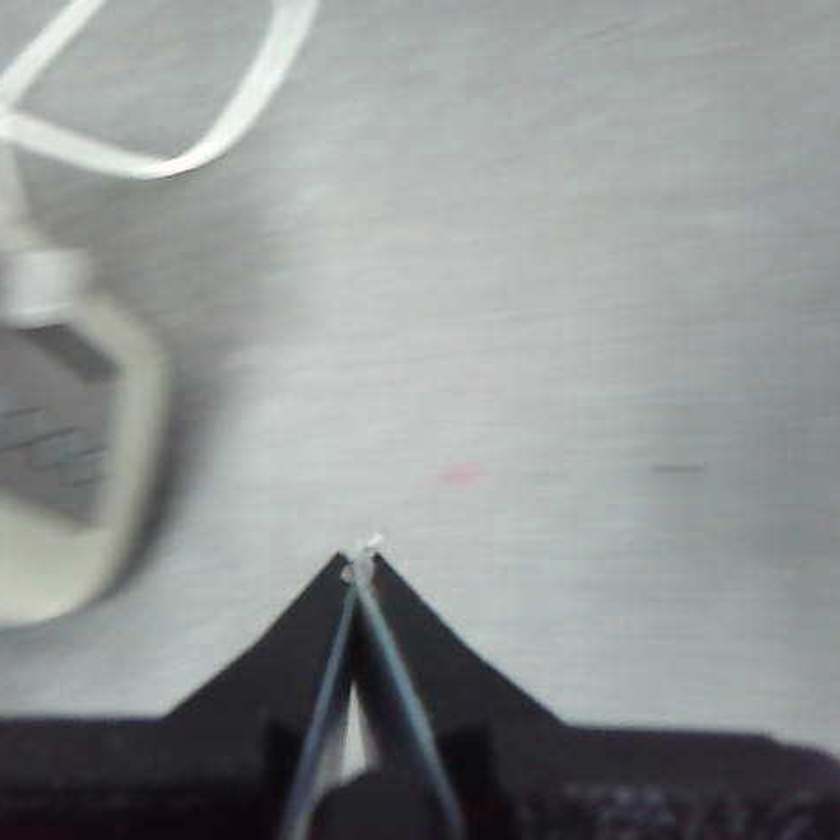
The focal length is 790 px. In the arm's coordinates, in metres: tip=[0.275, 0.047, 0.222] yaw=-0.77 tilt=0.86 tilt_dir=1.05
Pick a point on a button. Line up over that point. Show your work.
Button: pixel (13, 429)
Spot straight below the gripper: (511, 728)
Error right in the image ≈ -0.161 m
Error up in the image ≈ 0.092 m
Image right, in the arm's axes = (cos(yaw), sin(yaw)) = (cos(-0.77), sin(-0.77)) = (0.718, -0.696)
Image up, in the arm's axes = (-sin(yaw), cos(yaw)) = (0.696, 0.718)
Move = error right · image right + error up · image up = -0.161 · (0.718, -0.696) + 0.092 · (0.696, 0.718) = (-0.052, 0.178) m
Goal = tip + move = (0.275, 0.047) + (-0.052, 0.178) = (0.223, 0.225) m
Length of the move = √((-0.052)² + 0.178²) = 0.185 m
Lined up already (within 0.02 m)? 0.185 ≥ 0.02, so no
